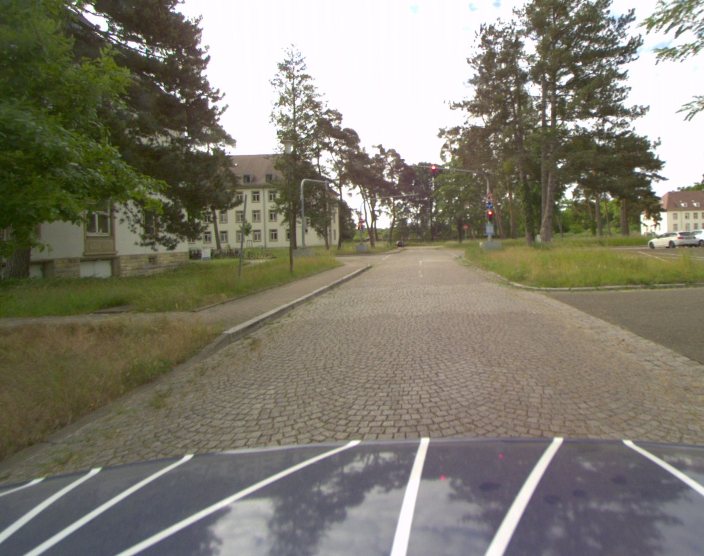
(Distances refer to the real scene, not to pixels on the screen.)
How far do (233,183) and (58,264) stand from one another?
43769 mm

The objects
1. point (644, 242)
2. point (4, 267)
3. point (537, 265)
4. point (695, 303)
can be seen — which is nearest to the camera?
point (4, 267)

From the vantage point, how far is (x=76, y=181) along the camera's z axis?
6.74 meters

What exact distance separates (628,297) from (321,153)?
132 ft

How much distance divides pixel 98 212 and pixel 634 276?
43.0 ft

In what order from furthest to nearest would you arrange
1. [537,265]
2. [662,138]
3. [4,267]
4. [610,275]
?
[662,138], [537,265], [610,275], [4,267]

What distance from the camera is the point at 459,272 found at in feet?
60.1

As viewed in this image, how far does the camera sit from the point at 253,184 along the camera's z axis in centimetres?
7286

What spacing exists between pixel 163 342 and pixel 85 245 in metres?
21.1

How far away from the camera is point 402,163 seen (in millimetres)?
69071

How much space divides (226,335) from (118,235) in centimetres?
2226

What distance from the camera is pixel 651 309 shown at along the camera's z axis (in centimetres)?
748

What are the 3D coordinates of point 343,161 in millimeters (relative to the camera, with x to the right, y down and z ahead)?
(-633, -13753, 46484)

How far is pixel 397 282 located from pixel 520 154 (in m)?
19.0

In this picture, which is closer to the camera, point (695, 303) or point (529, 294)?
point (695, 303)

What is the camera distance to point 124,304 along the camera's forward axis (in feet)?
34.3

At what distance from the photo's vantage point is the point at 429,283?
14.1m

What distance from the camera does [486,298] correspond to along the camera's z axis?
10045 mm

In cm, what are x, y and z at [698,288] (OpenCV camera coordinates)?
(953, 36, 932)

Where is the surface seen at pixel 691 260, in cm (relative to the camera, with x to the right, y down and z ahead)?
(1101, -48, 1096)

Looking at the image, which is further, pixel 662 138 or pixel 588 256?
pixel 662 138

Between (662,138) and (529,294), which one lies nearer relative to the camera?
(529,294)

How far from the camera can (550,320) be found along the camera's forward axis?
725cm
